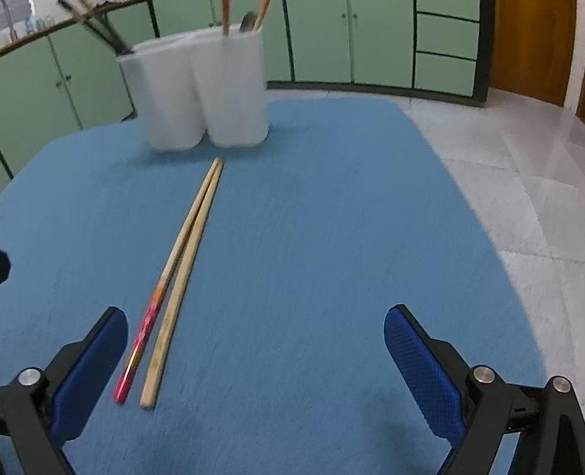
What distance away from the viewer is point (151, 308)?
0.179 meters

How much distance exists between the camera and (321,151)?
30.5cm

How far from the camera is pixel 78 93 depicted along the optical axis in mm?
1253

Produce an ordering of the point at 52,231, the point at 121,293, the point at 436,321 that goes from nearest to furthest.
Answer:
the point at 436,321, the point at 121,293, the point at 52,231

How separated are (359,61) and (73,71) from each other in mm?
1563

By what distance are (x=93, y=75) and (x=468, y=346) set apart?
1889mm

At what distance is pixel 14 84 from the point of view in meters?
0.888

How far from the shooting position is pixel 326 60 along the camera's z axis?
164.7 centimetres

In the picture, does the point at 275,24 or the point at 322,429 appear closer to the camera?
the point at 322,429

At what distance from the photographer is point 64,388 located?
58mm

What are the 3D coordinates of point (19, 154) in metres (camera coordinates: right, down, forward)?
(-1.225, -0.363, 1.024)

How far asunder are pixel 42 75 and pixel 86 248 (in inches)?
57.93

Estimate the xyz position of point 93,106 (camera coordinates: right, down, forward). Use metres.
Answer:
(-1.062, -0.704, 1.378)

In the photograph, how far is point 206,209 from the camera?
0.809ft

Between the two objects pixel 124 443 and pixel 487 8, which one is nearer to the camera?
pixel 124 443

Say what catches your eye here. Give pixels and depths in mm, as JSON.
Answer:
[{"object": "tiled floor", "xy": [517, 185], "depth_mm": 1041}]

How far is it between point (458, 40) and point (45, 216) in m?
1.890

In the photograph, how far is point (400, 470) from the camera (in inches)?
4.41
